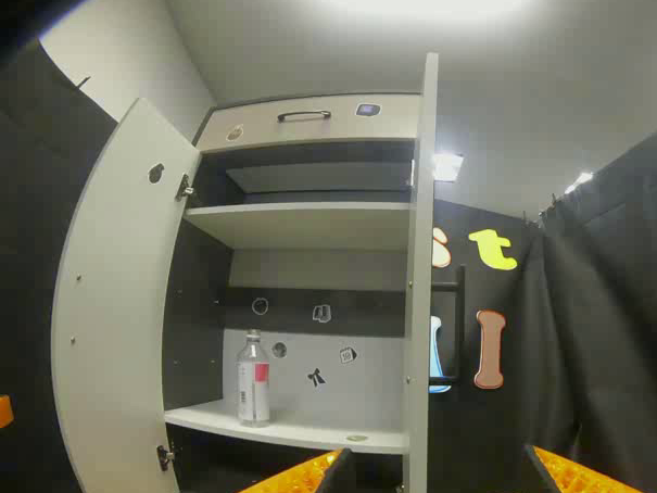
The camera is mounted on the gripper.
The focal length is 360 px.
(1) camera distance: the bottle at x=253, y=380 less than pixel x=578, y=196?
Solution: Yes.
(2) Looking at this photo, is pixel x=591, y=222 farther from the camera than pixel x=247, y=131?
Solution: Yes.
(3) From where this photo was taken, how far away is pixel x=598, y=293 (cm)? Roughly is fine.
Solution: 88 centimetres.
